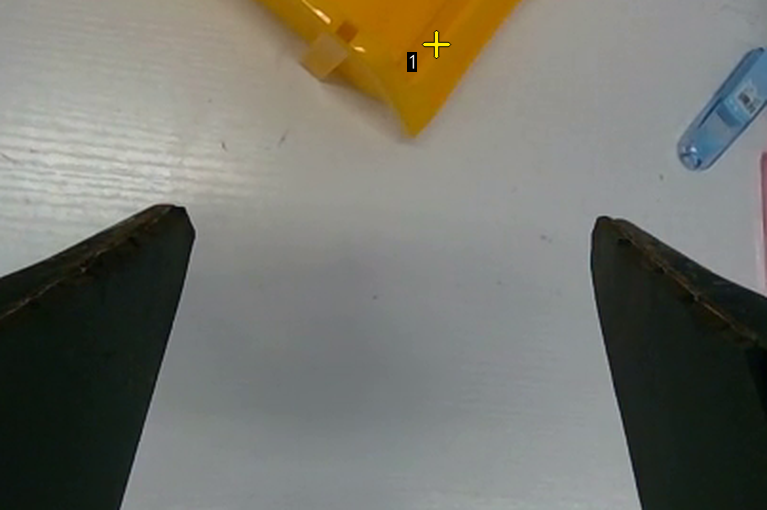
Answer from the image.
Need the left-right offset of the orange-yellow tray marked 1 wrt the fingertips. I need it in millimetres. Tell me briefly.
Approximately 13 mm right.
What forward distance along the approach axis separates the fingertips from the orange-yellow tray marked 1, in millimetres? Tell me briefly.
Approx. 165 mm.
